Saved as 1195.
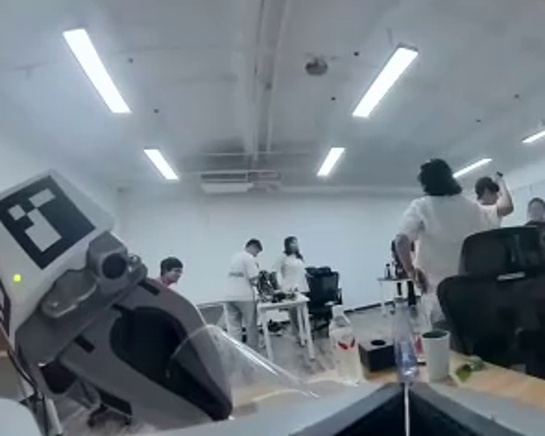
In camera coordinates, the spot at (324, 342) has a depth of 13.6 feet.
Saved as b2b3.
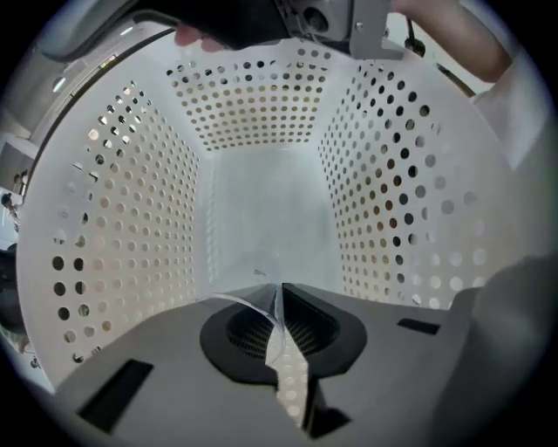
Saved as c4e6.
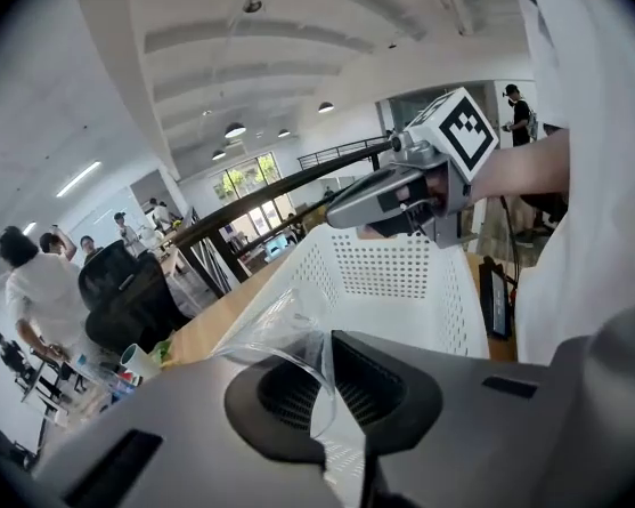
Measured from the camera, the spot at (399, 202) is 0.5 feet away.
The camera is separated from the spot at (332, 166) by 3.6 feet.
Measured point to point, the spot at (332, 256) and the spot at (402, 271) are 0.5 feet apart.
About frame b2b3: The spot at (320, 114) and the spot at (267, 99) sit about 0.3 feet from each other.
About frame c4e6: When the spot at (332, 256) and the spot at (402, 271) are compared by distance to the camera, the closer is the spot at (402, 271).
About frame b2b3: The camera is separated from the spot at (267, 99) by 0.5 feet.
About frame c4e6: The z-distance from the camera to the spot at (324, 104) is 14.4 feet.
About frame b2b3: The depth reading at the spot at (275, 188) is 0.8 feet.
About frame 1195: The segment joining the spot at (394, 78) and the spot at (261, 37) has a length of 4.6 feet.
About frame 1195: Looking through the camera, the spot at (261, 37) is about 9.2 feet away.
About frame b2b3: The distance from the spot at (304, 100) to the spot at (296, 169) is 0.4 feet.
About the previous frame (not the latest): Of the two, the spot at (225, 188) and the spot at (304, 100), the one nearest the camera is the spot at (304, 100).
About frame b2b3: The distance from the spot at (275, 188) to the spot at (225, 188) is 0.3 feet.
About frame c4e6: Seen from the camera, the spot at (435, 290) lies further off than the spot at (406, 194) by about 0.5 feet.
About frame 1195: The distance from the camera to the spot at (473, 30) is 7.8 feet.
